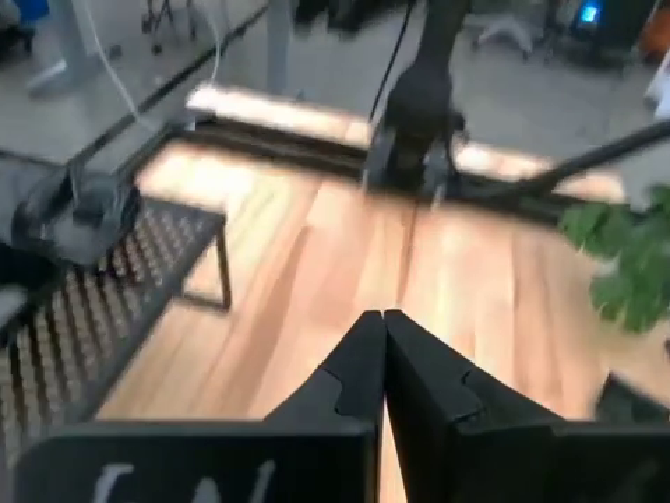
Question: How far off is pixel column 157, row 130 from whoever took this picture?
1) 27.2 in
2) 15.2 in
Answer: 1

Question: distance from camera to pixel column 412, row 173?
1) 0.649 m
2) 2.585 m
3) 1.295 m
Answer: 1

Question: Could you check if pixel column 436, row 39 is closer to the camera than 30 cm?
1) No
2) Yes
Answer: 1

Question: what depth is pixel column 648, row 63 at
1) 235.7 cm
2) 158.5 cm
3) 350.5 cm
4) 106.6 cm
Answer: 3

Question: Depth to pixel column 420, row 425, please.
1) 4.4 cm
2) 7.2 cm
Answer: 2

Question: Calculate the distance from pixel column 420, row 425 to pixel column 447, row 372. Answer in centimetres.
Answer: 1.0 cm.

